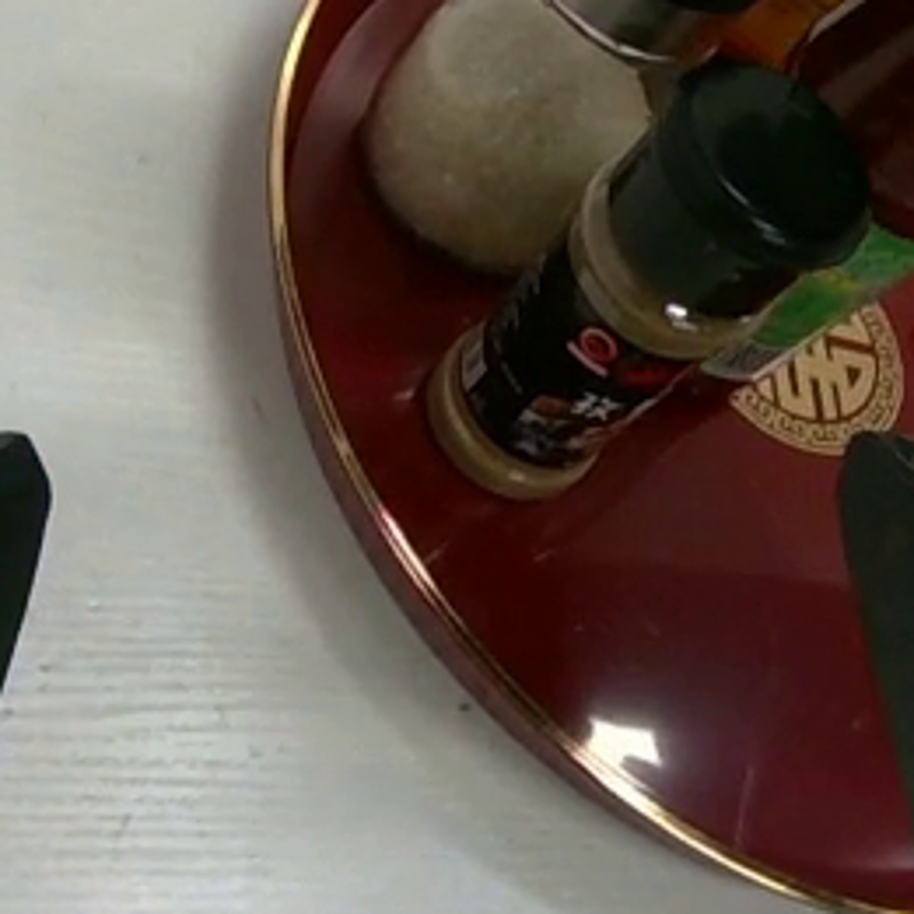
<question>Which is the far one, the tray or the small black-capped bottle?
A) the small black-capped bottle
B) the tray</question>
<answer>B</answer>
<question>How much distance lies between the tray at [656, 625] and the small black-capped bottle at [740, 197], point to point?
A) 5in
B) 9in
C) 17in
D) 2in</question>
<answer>A</answer>
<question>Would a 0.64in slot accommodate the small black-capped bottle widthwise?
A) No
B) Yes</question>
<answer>A</answer>
